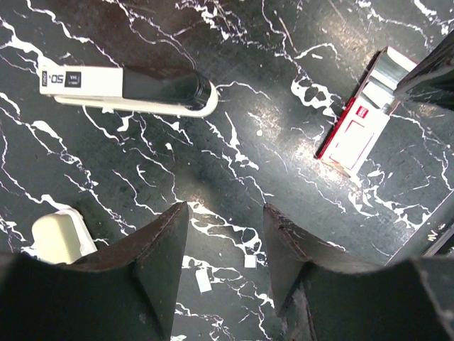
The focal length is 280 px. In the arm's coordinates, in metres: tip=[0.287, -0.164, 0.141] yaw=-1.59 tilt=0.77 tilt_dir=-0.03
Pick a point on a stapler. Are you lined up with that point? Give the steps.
Stapler: at (129, 88)
Where the gripper would land if lowered straight down: (223, 179)
Offset right in the picture ~ -0.075 m
Offset up in the picture ~ 0.077 m
Picture right, in the arm's axes = (cos(yaw), sin(yaw)) = (cos(-1.59), sin(-1.59)) = (-0.019, -1.000)
Picture up, in the arm's axes = (-sin(yaw), cos(yaw)) = (1.000, -0.019)
Move = offset right * picture right + offset up * picture up = -0.075 * (-0.019, -1.000) + 0.077 * (1.000, -0.019) = (0.078, 0.074) m
New position = tip + move = (0.287, -0.164) + (0.078, 0.074) = (0.365, -0.090) m
Distance to move = sqrt(0.078**2 + 0.074**2) = 0.108 m
Lined up (within 0.02 m)? 0.108 >= 0.02, so no
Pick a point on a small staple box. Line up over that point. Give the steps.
Small staple box: at (358, 130)
Where the gripper would land if lowered straight down: (223, 179)
Offset right in the picture ~ 0.128 m
Offset up in the picture ~ 0.049 m
Picture right, in the arm's axes = (cos(yaw), sin(yaw)) = (cos(-1.59), sin(-1.59)) = (-0.019, -1.000)
Picture up, in the arm's axes = (-sin(yaw), cos(yaw)) = (1.000, -0.019)
Move = offset right * picture right + offset up * picture up = 0.128 * (-0.019, -1.000) + 0.049 * (1.000, -0.019) = (0.047, -0.129) m
New position = tip + move = (0.287, -0.164) + (0.047, -0.129) = (0.334, -0.293) m
Distance to move = sqrt(0.047**2 + (-0.129)**2) = 0.137 m
Lined up before the move (within 0.02 m)? 0.137 >= 0.02, so no
